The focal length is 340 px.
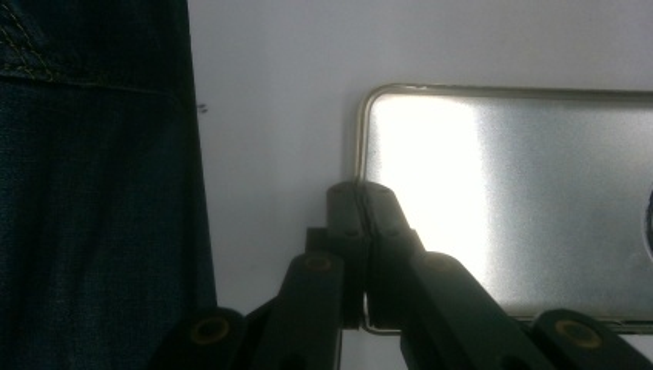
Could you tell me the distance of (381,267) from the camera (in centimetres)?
7.6

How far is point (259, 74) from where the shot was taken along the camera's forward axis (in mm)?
109

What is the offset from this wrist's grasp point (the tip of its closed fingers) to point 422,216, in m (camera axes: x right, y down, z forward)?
(0.025, 0.005, 0.005)

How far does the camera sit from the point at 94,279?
0.15 meters

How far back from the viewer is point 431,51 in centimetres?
11.1

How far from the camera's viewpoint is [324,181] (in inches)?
4.52

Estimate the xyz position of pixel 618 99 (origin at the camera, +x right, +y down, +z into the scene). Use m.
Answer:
(0.102, -0.030, 0.116)

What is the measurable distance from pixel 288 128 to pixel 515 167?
80 mm

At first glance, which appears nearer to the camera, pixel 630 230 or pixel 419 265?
pixel 419 265

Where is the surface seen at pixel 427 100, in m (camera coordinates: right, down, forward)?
(0.034, -0.028, 0.112)

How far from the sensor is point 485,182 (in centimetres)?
11.7

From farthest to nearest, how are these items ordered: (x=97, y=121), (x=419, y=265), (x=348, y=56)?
(x=97, y=121) → (x=348, y=56) → (x=419, y=265)

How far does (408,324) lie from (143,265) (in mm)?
127

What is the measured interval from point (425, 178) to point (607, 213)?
0.226ft

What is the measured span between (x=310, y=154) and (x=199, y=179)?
4.0cm

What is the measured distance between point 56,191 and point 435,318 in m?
0.16

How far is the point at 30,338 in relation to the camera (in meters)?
0.14

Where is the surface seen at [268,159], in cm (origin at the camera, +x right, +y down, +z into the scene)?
(-1.9, -0.8, 11.3)

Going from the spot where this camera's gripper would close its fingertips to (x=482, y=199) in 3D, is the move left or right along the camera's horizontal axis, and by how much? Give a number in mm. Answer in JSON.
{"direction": "right", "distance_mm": 46}

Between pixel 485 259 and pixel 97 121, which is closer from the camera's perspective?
pixel 485 259

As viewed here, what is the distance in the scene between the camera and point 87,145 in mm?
145

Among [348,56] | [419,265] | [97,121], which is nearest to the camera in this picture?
[419,265]

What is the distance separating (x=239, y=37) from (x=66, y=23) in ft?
0.28

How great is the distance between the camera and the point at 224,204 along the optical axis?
11.4 centimetres

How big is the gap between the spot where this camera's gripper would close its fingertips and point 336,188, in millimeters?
7

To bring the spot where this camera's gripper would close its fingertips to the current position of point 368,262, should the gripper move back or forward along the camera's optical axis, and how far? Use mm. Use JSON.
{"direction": "back", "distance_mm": 35}
